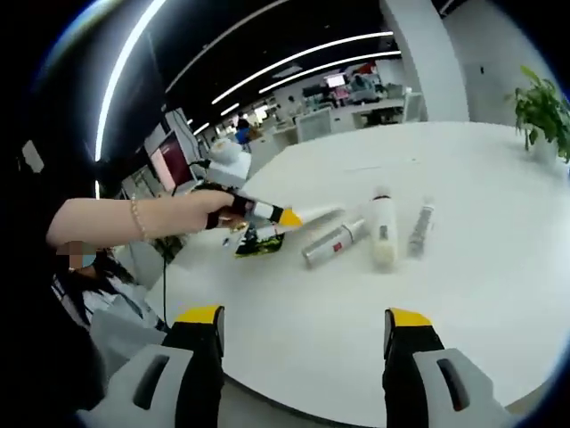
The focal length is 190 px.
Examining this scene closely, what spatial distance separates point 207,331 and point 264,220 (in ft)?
0.808

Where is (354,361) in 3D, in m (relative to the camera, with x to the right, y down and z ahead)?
(0.064, 0.154, 0.159)

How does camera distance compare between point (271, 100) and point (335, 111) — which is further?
point (271, 100)

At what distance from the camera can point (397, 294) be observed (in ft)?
0.670

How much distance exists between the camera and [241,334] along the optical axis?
0.779 feet

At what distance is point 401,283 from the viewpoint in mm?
215

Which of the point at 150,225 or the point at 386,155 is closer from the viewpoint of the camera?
the point at 150,225

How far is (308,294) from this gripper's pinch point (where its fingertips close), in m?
0.143

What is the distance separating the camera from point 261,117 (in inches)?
197.01

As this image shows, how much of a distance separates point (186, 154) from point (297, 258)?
58.5 cm

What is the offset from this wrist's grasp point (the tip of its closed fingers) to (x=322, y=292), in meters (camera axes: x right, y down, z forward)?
(0.026, 0.045, 0.127)

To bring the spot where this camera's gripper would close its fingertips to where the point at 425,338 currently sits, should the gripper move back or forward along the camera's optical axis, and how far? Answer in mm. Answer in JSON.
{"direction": "back", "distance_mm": 72}

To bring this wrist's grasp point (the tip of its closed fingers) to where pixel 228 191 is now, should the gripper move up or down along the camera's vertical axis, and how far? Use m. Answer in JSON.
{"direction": "up", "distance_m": 0.106}

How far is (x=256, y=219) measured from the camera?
1.020 ft

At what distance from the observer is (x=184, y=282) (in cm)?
40.1

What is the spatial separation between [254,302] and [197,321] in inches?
8.62

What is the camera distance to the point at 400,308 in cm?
18.8

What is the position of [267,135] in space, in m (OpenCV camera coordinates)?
(-0.441, -1.316, 2.583)

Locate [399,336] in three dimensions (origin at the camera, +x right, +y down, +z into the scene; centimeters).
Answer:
(4.5, 5.0, 6.2)

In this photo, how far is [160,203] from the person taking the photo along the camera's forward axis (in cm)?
21.8

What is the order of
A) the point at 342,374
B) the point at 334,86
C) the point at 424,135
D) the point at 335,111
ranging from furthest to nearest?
the point at 334,86 > the point at 335,111 > the point at 424,135 > the point at 342,374

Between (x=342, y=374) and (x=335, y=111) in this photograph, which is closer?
(x=342, y=374)

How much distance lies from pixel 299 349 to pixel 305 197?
38.7cm

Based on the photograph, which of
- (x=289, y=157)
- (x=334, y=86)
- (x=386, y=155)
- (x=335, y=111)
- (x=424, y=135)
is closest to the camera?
(x=386, y=155)

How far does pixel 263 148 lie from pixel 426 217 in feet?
9.113

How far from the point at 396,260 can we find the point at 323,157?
0.594 meters

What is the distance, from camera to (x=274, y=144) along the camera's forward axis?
255.5cm
